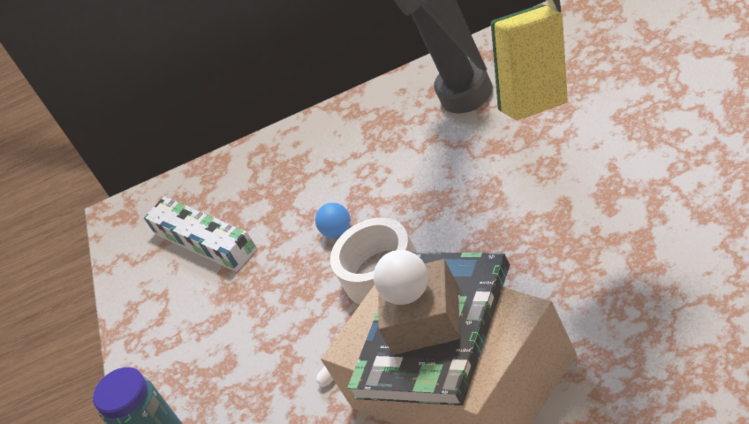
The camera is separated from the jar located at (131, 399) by 6.0 ft.
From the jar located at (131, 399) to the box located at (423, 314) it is 1.1 ft.
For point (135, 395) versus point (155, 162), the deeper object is point (155, 162).
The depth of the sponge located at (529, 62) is 5.7 ft.
